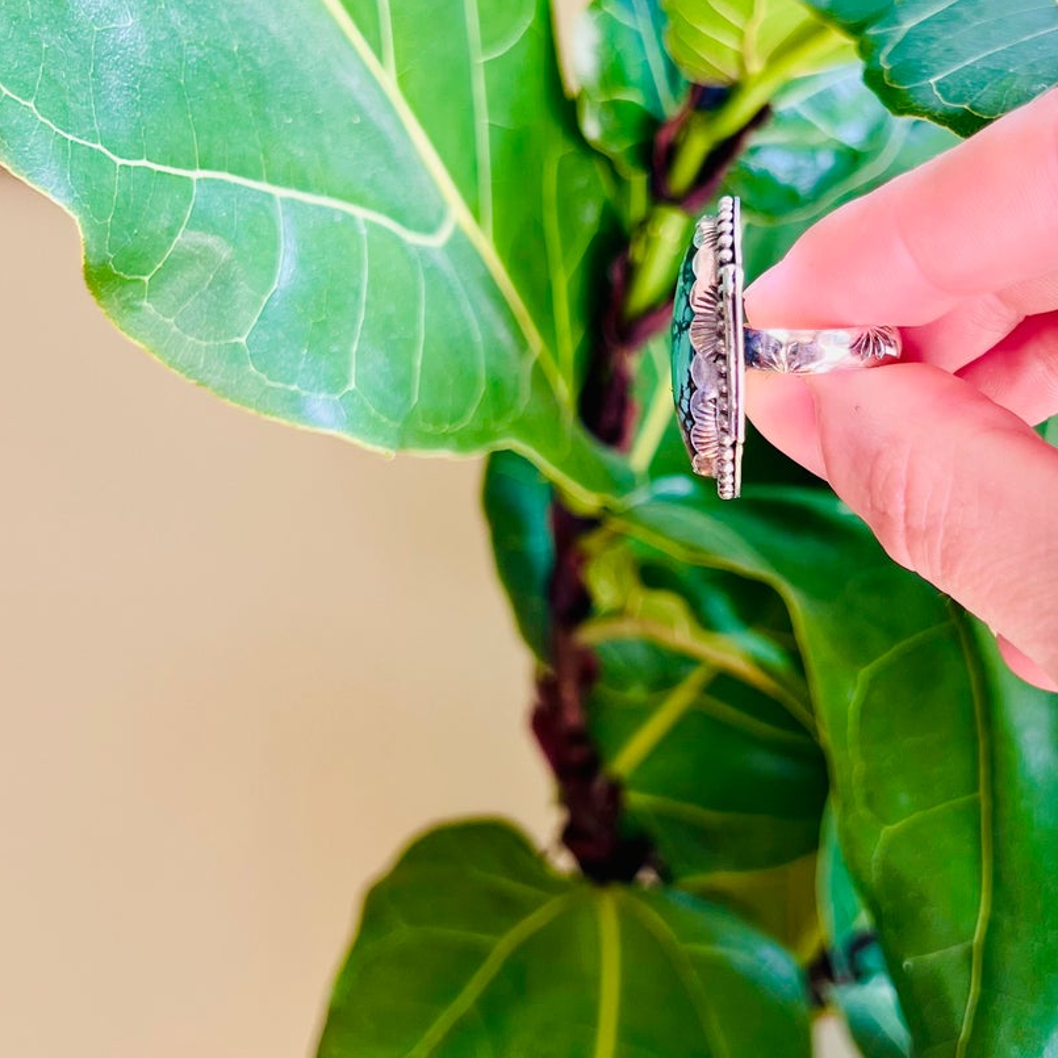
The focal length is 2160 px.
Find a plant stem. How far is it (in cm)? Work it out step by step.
Pixel: (613, 426)
Endpoints: (576, 860), (697, 84)
Size in the image = √((697 - 576)² + (860 - 84)²) = 785 px
True size ≈ 16.0 cm
Depth = focal length · true size / size in the image = 2160 · 16.0 / 785 = 44.0 cm
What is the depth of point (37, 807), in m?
0.59
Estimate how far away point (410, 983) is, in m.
0.42
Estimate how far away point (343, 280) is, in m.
0.33
